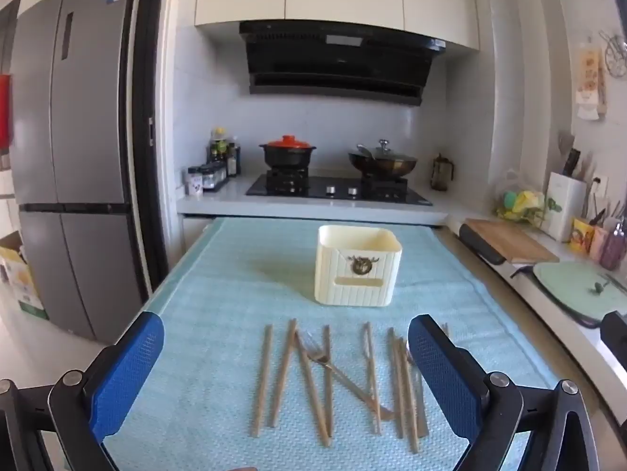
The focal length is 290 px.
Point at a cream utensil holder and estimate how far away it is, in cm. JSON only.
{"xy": [356, 259], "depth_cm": 52.3}
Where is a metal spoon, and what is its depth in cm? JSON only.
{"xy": [314, 349], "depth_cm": 44.8}
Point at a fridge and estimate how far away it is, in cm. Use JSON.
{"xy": [69, 155], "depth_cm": 93.5}
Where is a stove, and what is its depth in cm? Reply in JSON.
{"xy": [280, 183], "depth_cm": 122.8}
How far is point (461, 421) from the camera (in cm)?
6.3
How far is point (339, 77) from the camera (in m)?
1.237
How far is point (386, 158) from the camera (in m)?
1.120
